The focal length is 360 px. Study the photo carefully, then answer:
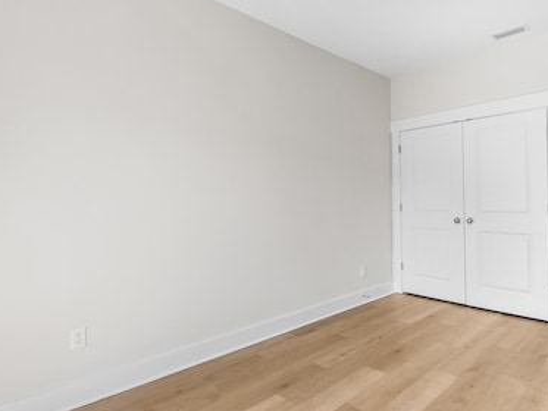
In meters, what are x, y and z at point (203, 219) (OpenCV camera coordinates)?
(-0.49, 0.10, 2.62)

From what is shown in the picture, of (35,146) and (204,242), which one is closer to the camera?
(35,146)

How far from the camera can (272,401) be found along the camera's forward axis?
2045mm

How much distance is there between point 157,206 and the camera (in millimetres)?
2402

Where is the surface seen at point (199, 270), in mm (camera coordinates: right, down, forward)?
(-514, 463, 2593)

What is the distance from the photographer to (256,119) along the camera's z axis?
2934 millimetres

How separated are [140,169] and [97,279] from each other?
0.70 m

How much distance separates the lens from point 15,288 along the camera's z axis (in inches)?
75.8

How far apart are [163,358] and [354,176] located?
2.47m

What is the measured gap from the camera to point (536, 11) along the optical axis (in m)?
2.66

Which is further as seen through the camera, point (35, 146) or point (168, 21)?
point (168, 21)

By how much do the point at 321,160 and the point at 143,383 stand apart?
7.54 ft

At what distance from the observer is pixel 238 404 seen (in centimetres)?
204

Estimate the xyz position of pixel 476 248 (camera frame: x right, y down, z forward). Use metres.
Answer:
(2.07, 0.44, 3.52)

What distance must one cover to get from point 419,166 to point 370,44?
1.44 m

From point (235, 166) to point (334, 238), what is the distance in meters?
1.33

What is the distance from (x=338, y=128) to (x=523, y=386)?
8.45ft

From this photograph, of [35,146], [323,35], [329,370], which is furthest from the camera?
[323,35]

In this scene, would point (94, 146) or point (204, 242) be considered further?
point (204, 242)

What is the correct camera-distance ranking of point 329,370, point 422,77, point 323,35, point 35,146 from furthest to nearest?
1. point 422,77
2. point 323,35
3. point 329,370
4. point 35,146

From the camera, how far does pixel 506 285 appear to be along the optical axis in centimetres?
332

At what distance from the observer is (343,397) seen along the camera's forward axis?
6.70ft

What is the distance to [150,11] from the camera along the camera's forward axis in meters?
2.39
